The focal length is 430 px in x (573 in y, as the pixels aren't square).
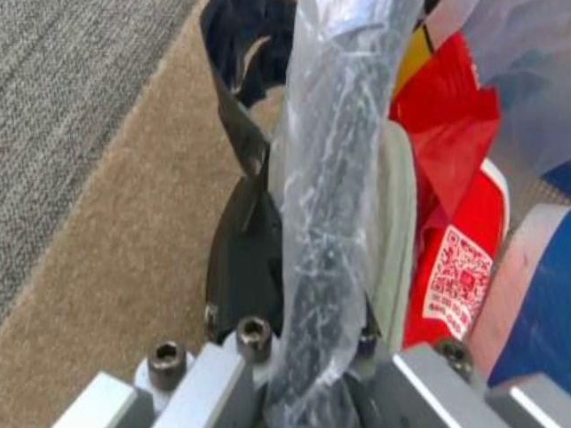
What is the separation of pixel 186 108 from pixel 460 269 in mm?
303

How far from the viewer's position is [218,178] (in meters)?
0.399

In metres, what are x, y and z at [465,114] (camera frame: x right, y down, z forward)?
(0.063, -0.026, 0.162)

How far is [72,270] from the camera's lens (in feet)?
1.065

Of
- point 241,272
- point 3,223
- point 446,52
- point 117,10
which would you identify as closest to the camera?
point 241,272

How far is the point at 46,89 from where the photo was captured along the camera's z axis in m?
0.371

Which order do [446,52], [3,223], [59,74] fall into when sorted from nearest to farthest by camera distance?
[446,52]
[3,223]
[59,74]

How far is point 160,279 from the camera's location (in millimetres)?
349

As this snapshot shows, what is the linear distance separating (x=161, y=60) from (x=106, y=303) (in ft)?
0.638

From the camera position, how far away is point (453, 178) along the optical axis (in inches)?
6.44

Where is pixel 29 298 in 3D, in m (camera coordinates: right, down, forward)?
(-0.193, 0.048, 0.306)

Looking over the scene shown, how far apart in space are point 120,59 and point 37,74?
2.98 inches

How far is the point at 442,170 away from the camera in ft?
0.533

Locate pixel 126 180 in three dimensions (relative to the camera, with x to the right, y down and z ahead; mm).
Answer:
(-139, -22, 366)

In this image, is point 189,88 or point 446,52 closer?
point 446,52

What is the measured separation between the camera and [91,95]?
385mm

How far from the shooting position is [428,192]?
16.4 centimetres

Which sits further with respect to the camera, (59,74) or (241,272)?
(59,74)

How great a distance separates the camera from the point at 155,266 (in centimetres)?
35.1

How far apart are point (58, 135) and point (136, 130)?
0.067m

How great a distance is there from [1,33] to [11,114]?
6.7 centimetres

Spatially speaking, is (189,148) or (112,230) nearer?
(112,230)
